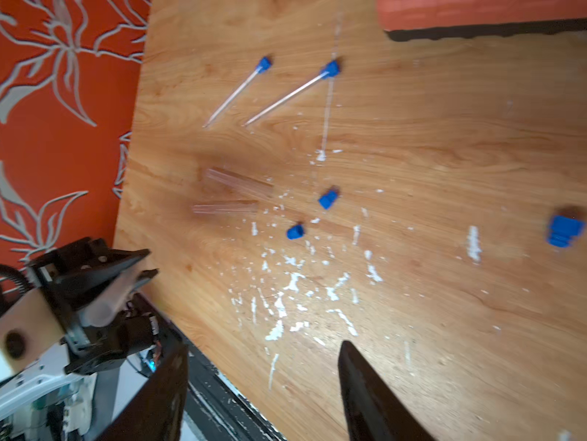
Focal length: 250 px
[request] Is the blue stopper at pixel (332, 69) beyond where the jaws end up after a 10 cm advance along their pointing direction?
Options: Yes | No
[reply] Yes
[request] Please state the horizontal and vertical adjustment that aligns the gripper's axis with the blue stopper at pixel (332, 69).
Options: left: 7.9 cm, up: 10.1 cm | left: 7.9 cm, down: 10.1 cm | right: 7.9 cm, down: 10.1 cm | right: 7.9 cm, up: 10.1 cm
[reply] right: 7.9 cm, up: 10.1 cm
